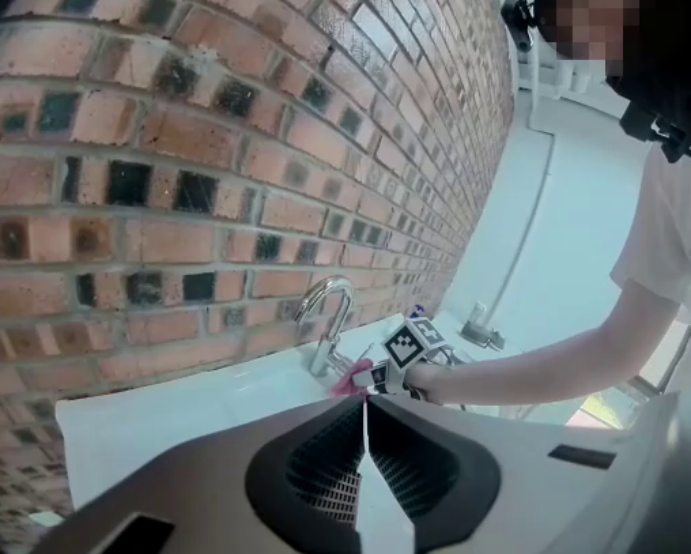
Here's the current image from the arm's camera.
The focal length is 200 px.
| the faucet @ (321, 355) z distance from camera | 441 millimetres |
| more distant of the spot at pixel (411, 189) / the spot at pixel (363, 151) | the spot at pixel (411, 189) |
| the spot at pixel (210, 131) depth estimate | 191 millimetres |
| measured depth of the spot at pixel (324, 477) | 64 millimetres |
| depth of the spot at pixel (248, 298) | 331 millimetres |
| the spot at pixel (207, 155) z-depth | 203 millimetres |
| Euclidean the spot at pixel (324, 477)–the faucet @ (321, 355) | 391 millimetres |
